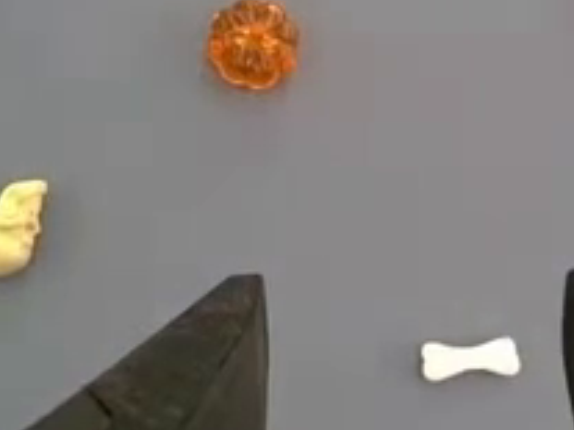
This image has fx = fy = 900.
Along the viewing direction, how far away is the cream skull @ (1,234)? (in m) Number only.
0.201

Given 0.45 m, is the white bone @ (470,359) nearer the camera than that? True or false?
true

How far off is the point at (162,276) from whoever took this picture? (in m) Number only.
0.217

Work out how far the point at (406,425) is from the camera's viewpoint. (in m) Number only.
0.219

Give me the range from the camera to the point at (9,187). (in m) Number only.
0.207

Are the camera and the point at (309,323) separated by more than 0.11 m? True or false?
true

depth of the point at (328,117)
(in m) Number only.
0.233

